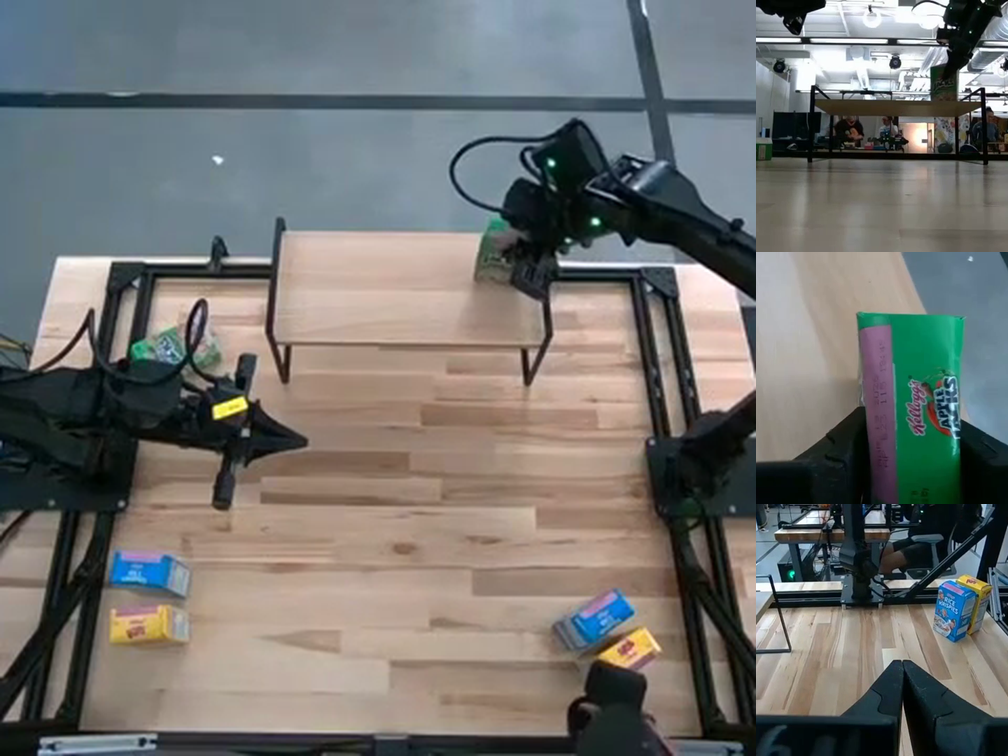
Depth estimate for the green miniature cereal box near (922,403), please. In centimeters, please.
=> Roughly 7.0 centimeters from the viewpoint.
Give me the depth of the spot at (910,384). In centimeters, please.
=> It's 7.0 centimeters away.
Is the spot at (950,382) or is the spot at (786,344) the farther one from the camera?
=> The spot at (786,344) sits farther back.
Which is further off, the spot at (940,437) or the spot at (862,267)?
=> The spot at (862,267) is further.
